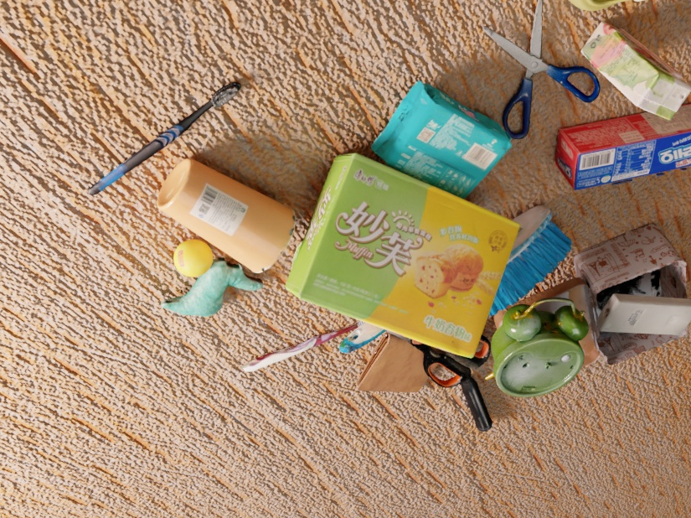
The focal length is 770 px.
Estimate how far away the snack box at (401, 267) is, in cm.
81.7
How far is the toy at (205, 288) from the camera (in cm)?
86.7
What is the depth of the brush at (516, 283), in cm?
91.5
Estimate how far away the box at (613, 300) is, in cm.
105.8
